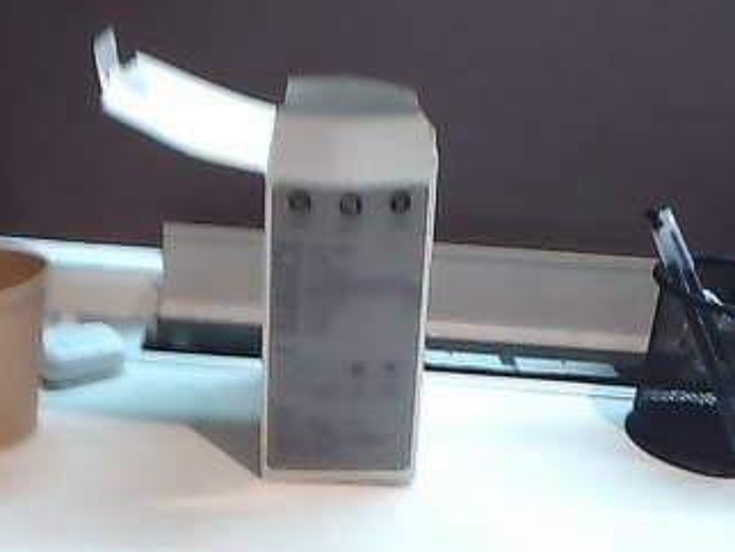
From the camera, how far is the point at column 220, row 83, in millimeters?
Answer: I'd estimate 714 mm.
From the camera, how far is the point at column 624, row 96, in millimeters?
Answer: I'd estimate 720 mm.
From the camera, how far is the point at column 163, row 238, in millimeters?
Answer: I'd estimate 756 mm.
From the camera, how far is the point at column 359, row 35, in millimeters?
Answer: I'd estimate 702 mm.
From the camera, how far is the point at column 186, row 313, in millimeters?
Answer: I'd estimate 711 mm.
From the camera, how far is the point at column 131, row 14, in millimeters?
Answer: I'd estimate 696 mm.
